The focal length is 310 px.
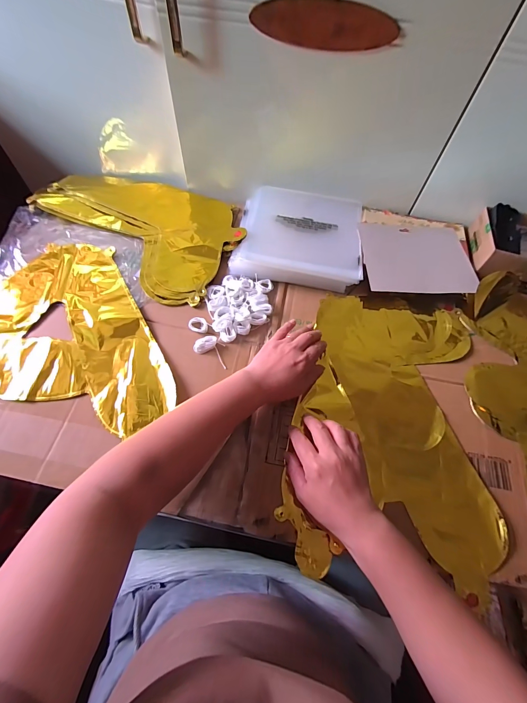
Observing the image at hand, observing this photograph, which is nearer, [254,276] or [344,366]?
[344,366]

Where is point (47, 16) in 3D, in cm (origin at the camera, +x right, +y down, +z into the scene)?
(-40.3, -62.4, 57.6)

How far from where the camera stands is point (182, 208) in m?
0.681

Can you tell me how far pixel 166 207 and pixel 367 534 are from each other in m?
0.686

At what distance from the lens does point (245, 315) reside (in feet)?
1.607

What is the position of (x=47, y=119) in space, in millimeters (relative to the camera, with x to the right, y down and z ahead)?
(-483, -520, 693)

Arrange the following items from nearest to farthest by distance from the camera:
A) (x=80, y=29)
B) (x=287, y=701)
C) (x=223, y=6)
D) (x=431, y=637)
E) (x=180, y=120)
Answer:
(x=287, y=701)
(x=431, y=637)
(x=223, y=6)
(x=180, y=120)
(x=80, y=29)

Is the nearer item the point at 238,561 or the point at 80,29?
the point at 238,561

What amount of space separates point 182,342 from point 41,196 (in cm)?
45.0

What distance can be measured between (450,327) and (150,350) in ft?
1.577

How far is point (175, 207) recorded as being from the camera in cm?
67.4

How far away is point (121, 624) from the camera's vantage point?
44.6 cm

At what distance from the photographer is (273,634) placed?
375 mm

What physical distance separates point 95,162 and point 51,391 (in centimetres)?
63.9

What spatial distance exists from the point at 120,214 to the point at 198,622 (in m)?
0.670

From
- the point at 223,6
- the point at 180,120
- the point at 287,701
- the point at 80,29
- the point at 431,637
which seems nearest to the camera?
the point at 287,701

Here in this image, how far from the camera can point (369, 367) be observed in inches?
18.70

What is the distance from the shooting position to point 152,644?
37.8 cm

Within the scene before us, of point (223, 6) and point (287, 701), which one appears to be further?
point (223, 6)

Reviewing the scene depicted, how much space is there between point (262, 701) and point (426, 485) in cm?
29.2

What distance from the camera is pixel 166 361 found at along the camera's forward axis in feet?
1.485

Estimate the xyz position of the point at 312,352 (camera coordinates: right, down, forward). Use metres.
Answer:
(0.068, 0.001, 0.428)

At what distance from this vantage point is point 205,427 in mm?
350
